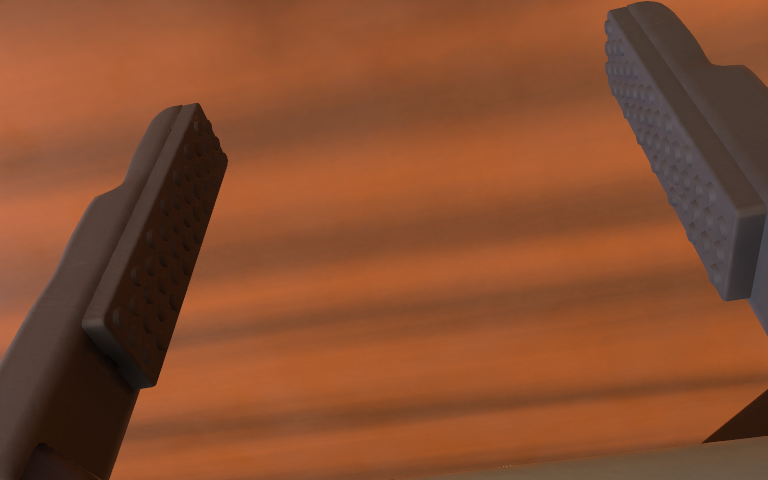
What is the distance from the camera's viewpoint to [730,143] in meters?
0.083

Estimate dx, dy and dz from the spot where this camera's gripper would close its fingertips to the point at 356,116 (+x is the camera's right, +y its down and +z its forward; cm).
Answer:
(-1.1, -0.6, 5.6)

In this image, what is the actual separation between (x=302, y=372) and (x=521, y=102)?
146 millimetres

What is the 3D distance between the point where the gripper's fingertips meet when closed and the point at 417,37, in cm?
4.7

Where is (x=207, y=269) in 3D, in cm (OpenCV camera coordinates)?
(-6.2, 1.0, 22.9)

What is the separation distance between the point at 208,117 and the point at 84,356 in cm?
11.3

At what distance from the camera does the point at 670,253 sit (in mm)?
222

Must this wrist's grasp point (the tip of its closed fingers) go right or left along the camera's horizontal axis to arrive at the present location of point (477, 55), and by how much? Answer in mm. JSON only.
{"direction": "right", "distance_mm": 22}

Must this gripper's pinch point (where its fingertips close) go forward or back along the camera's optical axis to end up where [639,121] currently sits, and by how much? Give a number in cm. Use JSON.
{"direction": "back", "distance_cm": 2.4}

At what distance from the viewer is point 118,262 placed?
0.097 meters

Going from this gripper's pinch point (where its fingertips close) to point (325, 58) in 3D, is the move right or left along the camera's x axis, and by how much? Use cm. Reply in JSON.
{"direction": "left", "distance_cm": 1.9}

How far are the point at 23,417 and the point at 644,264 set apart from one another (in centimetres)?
20.1

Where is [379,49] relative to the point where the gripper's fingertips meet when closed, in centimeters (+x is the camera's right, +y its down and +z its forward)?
(-0.5, -2.1, 4.2)

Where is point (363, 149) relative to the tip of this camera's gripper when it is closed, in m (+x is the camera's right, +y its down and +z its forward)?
(-0.010, 0.003, 0.064)

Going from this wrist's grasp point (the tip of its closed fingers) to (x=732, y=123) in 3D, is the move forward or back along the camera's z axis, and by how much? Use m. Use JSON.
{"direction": "back", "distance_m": 0.046}

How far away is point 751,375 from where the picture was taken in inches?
10.53

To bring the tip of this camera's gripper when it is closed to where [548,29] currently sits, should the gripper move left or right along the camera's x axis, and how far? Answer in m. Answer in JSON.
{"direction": "right", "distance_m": 0.040}

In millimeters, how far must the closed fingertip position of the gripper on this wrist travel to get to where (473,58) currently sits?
52

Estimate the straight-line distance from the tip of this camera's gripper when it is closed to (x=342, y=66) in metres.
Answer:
0.051

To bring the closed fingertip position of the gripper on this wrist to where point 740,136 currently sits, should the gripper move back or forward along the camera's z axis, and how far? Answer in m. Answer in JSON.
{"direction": "back", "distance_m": 0.048}
